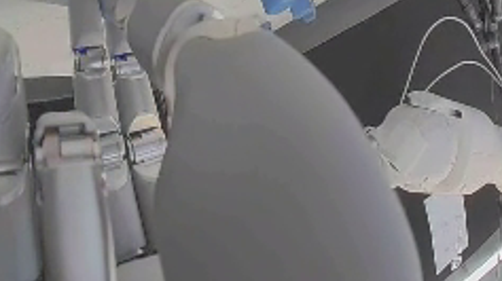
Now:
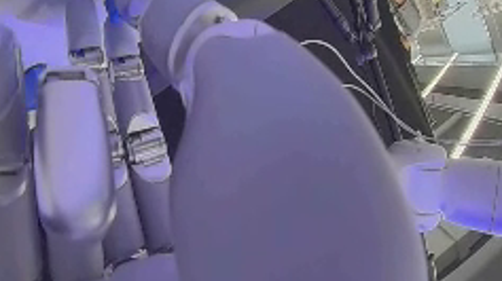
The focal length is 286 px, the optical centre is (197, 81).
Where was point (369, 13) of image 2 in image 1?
[494, 5]
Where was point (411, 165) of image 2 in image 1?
out of view
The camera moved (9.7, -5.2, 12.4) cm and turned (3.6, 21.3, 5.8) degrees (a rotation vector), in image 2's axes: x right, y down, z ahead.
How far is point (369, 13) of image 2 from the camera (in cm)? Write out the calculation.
Same point in image 1: (494, 5)
Lens distortion: too large to triangulate
Depth by eye ~ 59.5 cm
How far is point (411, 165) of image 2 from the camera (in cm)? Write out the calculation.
Same point in image 1: out of view, so can't triangulate
Depth by eye ~ 35.8 cm
